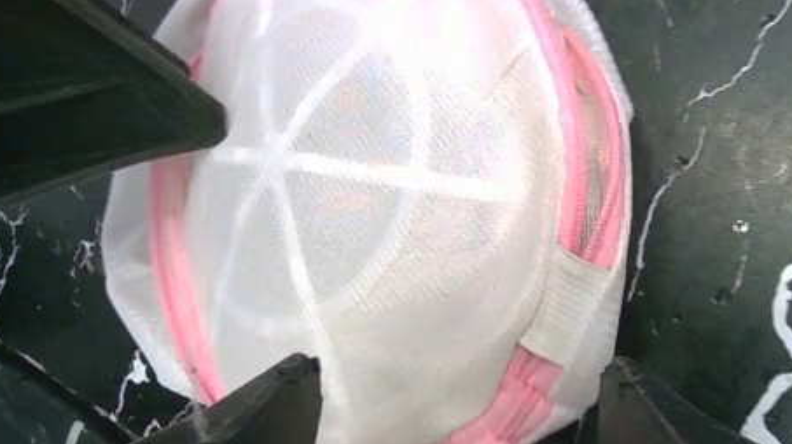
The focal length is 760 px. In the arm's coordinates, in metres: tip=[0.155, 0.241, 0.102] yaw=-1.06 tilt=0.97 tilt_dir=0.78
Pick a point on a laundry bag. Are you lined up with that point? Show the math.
Laundry bag: pixel (387, 236)
Where the gripper would land, going straight down: (514, 363)
Gap right in the picture ≈ -0.030 m
Gap up in the picture ≈ 0.031 m
Picture right, in the arm's axes = (cos(yaw), sin(yaw)) = (cos(-1.06), sin(-1.06)) = (0.489, -0.872)
Picture up, in the arm's axes = (-sin(yaw), cos(yaw)) = (0.872, 0.489)
Move = gap right × picture right + gap up × picture up = -0.030 × (0.489, -0.872) + 0.031 × (0.872, 0.489) = (0.012, 0.041) m
New position = tip + move = (0.155, 0.241) + (0.012, 0.041) = (0.167, 0.282) m
Distance to move = √(0.012² + 0.041²) = 0.043 m
Lined up (within 0.02 m)? 0.043 ≥ 0.02, so no
